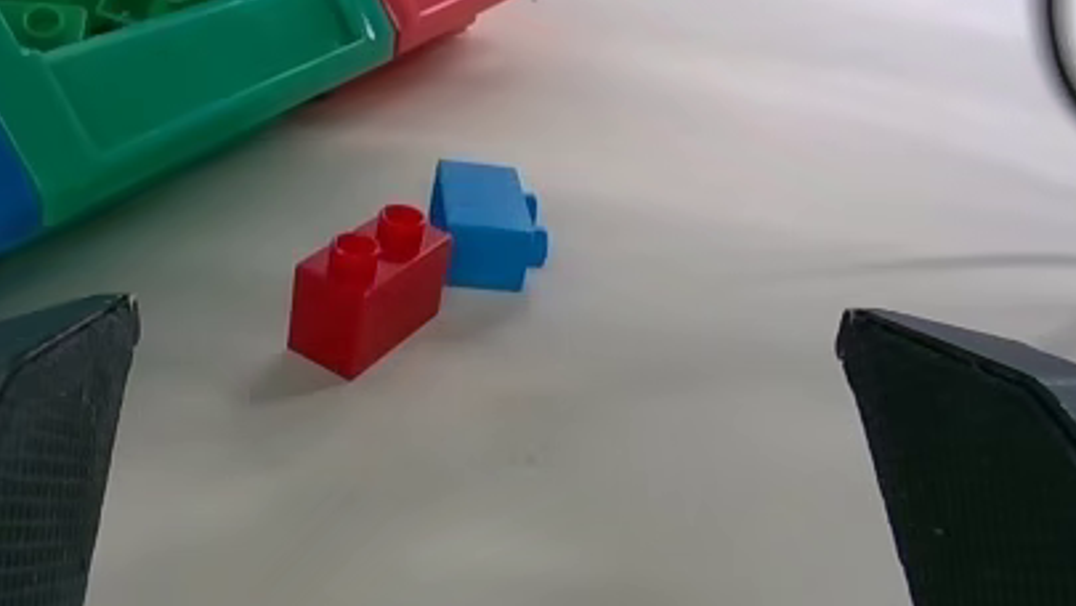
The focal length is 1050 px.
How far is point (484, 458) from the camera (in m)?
0.195
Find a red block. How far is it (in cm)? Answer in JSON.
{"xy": [370, 288], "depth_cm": 20.3}
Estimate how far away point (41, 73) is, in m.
0.195
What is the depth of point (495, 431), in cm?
20.1
